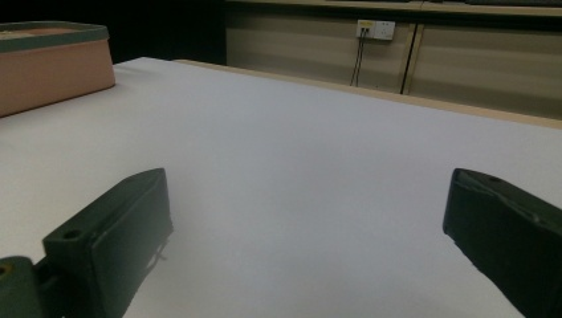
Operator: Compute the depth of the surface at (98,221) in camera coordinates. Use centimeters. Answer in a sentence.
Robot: By my estimate, the surface at (98,221) is 6.0 cm from the camera.
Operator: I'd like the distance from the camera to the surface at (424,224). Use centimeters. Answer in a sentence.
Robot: The estimated depth of the surface at (424,224) from the camera is 20.6 cm.
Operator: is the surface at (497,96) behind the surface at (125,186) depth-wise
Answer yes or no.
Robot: Yes
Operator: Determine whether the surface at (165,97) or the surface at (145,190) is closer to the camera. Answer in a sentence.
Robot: Of the surface at (165,97) and the surface at (145,190), the lower depth value goes to the surface at (145,190).
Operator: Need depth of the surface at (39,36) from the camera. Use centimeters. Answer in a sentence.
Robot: Looking through the camera, the surface at (39,36) is about 36.2 cm away.
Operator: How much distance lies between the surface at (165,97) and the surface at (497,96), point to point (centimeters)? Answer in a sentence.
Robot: The vector from the surface at (165,97) to the surface at (497,96) has a length of 144.5 cm.
